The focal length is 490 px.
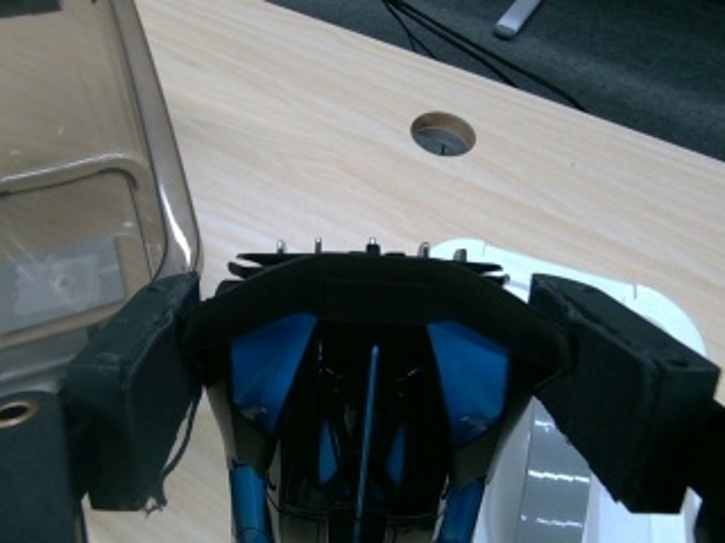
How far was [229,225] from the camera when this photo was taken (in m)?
0.314

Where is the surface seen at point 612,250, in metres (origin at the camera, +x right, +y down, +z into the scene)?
(0.164, -0.014, 0.338)

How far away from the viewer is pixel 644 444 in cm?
6.9

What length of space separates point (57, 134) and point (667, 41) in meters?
1.867

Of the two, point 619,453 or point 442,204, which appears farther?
point 442,204

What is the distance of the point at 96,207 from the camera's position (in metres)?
0.307

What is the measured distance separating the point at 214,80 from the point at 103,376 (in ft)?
1.243

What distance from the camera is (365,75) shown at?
0.410 m

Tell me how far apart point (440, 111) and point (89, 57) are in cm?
25.2

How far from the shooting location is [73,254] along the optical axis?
0.285 metres

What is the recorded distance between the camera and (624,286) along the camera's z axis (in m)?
0.312

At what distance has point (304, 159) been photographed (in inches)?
13.86

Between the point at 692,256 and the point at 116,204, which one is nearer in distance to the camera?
the point at 116,204

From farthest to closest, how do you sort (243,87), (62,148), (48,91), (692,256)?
(243,87) → (692,256) → (62,148) → (48,91)

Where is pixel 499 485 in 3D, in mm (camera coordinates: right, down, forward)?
(64, 101, 239)

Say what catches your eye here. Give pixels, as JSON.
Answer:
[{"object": "clear plastic bin", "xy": [157, 145]}, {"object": "white tray", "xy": [674, 324]}]

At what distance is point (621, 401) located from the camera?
0.237 ft

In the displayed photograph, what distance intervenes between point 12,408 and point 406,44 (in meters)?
1.607
